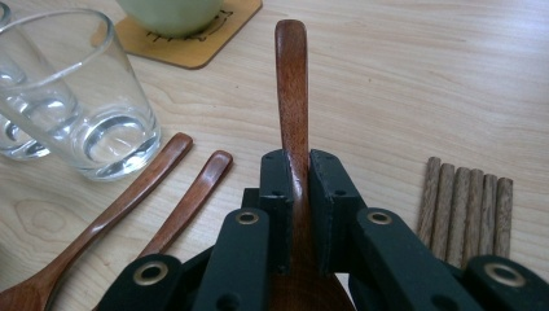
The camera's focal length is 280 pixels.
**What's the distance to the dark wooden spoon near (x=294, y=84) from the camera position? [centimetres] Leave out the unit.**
11.5

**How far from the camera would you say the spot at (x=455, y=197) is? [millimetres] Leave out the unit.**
164

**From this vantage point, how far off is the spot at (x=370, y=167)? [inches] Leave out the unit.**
7.3

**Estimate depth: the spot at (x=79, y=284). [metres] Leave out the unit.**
0.153

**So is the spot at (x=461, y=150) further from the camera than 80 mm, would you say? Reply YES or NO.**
YES

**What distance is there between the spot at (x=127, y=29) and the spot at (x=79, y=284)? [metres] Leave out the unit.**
0.267

